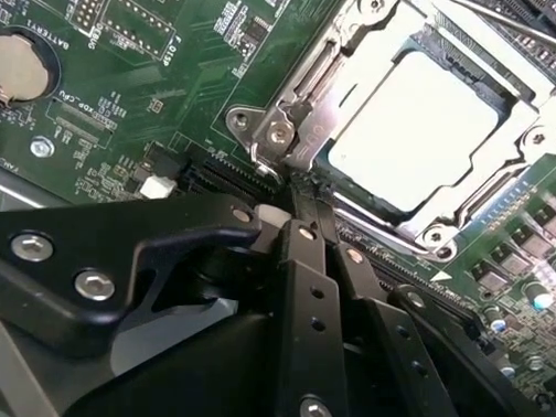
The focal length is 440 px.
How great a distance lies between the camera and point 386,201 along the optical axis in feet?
0.51

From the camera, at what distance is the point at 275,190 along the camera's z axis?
159 millimetres

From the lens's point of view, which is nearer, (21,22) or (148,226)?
(148,226)

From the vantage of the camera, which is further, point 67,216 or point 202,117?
point 202,117

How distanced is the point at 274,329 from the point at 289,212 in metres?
0.06

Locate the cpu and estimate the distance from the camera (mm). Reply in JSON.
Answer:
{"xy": [423, 130], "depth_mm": 139}

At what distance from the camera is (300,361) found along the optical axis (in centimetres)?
7.0

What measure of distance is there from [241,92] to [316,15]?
3.2 centimetres

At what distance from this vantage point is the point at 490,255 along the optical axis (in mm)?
171

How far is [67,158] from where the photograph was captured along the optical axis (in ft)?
0.50

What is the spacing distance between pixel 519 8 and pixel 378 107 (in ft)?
0.15

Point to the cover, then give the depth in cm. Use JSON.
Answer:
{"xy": [307, 97], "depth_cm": 13.6}

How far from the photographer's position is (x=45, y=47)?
0.436 ft

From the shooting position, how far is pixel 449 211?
15.9cm

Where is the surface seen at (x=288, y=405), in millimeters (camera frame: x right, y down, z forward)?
(1, 28, 61)

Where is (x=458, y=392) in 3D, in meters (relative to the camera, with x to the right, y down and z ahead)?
(0.040, 0.041, 0.096)

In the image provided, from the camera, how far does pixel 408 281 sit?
178 mm

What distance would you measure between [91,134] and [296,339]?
11.0cm

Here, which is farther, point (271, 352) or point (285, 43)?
point (285, 43)
